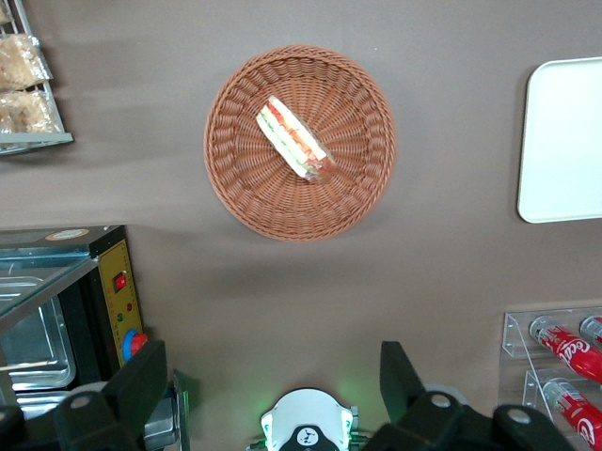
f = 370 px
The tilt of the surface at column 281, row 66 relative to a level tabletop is 58 degrees.
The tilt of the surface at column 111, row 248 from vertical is 2 degrees.
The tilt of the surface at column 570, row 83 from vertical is 89 degrees.
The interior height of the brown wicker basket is 1.8 inches.
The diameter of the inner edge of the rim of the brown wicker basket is 10.8 inches.
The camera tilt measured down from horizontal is 75 degrees.
